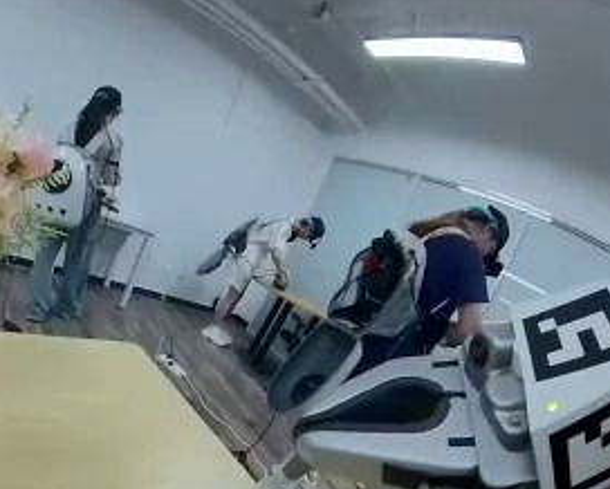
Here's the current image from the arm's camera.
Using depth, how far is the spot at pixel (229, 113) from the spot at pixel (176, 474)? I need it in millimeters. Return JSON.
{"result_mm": 4041}
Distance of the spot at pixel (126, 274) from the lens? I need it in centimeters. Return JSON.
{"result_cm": 330.3}
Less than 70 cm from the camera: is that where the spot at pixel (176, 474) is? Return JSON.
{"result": true}
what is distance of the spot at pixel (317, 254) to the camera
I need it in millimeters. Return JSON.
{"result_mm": 4511}
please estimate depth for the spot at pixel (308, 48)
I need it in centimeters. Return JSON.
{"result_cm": 410.9}
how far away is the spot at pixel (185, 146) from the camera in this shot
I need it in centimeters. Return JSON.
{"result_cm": 358.4}
